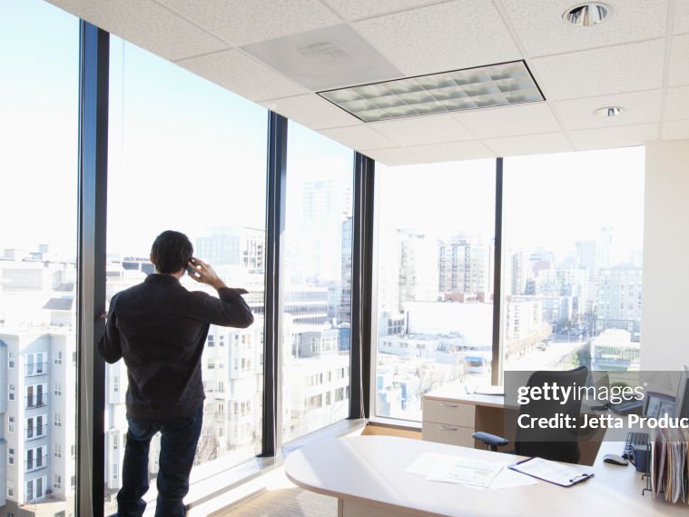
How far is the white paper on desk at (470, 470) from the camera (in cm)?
210.9
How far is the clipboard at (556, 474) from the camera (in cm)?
209.6
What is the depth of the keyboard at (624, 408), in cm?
345.9
